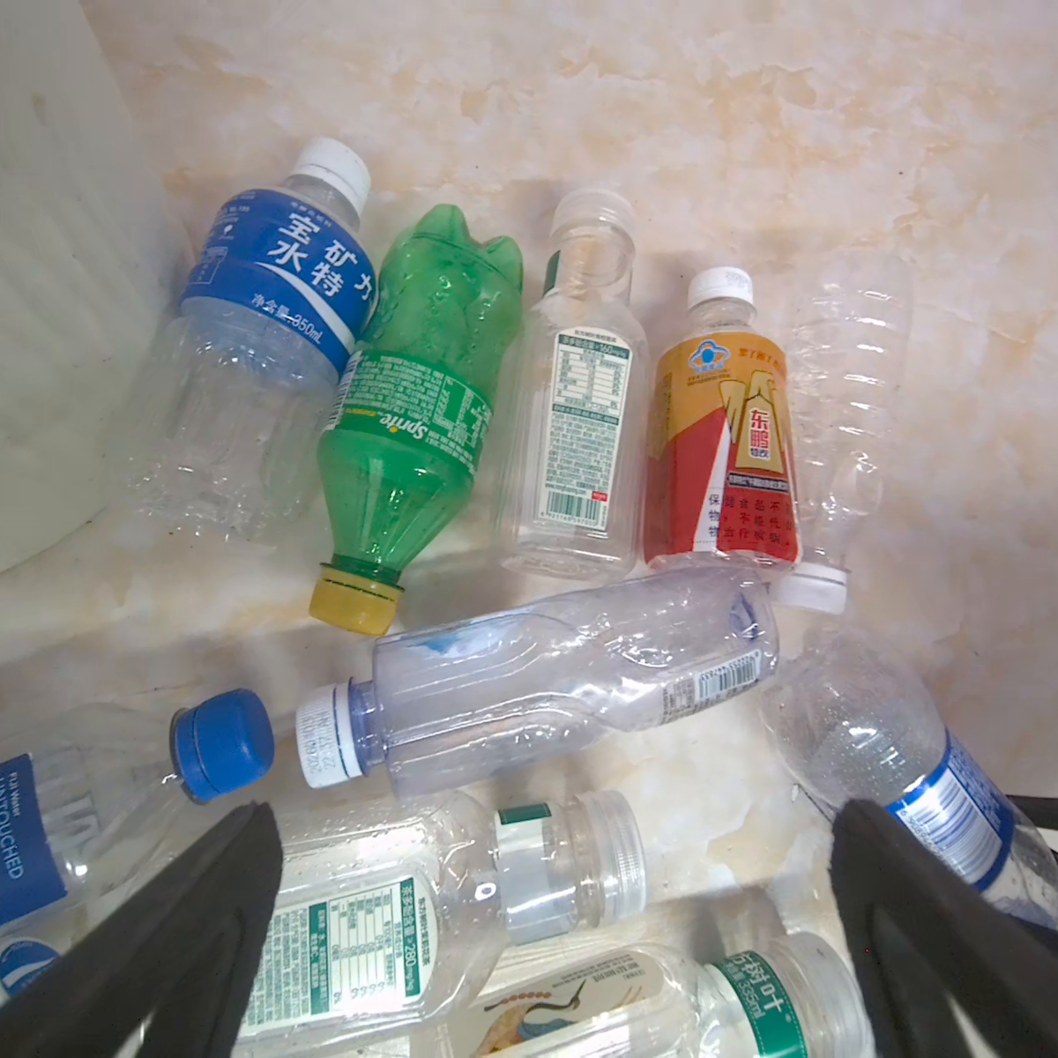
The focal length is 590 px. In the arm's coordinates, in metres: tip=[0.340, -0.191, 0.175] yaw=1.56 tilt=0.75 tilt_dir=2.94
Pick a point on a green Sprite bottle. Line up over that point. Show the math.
Green Sprite bottle: at (417, 404)
Spot straight below the gripper: (483, 754)
Gap right in the picture ≈ -0.028 m
Gap up in the picture ≈ 0.114 m
Picture right, in the arm's axes = (cos(yaw), sin(yaw)) = (cos(1.56), sin(1.56)) = (0.011, 1.000)
Picture up, in the arm's axes = (-sin(yaw), cos(yaw)) = (-1.000, 0.011)
Move = gap right · picture right + gap up · picture up = -0.028 · (0.011, 1.000) + 0.114 · (-1.000, 0.011) = (-0.114, -0.027) m
Goal = tip + move = (0.340, -0.191) + (-0.114, -0.027) = (0.226, -0.218) m
Length of the move = √((-0.114)² + (-0.027)²) = 0.117 m
Already lined up (within 0.02 m)? 0.117 ≥ 0.02, so no
